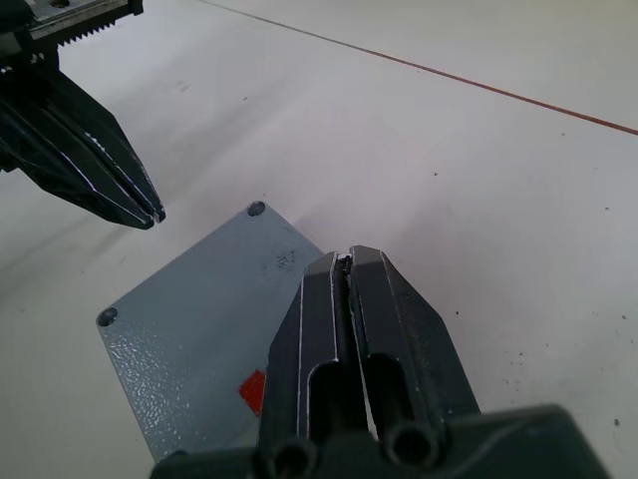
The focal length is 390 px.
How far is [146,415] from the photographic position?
0.330 ft

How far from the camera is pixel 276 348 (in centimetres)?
7.1

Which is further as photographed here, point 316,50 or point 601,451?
point 316,50

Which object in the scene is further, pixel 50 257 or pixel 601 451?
pixel 50 257

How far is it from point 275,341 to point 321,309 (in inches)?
0.41

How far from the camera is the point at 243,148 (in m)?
0.230

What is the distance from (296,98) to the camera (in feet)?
0.837

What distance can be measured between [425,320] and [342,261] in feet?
0.118

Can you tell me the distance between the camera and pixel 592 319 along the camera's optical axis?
142mm

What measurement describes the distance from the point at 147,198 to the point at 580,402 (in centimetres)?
16.4

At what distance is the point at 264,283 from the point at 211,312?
19 mm

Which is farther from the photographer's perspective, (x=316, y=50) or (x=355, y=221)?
(x=316, y=50)

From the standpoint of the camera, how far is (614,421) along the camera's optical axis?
12.0cm

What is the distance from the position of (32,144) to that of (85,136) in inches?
0.63

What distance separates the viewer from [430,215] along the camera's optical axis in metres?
0.180

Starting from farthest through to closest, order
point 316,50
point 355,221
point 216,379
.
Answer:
point 316,50 → point 355,221 → point 216,379

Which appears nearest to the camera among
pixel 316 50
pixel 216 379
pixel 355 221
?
pixel 216 379

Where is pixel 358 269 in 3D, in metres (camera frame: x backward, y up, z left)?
(-0.082, -0.007, -0.008)

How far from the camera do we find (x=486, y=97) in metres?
0.233

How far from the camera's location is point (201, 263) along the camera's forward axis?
12.8 cm

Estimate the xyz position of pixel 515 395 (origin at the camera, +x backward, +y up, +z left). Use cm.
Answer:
(-12.7, -5.3, -6.5)

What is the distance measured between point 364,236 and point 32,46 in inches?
5.47

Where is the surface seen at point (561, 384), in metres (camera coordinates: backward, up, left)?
(-0.128, -0.050, -0.081)
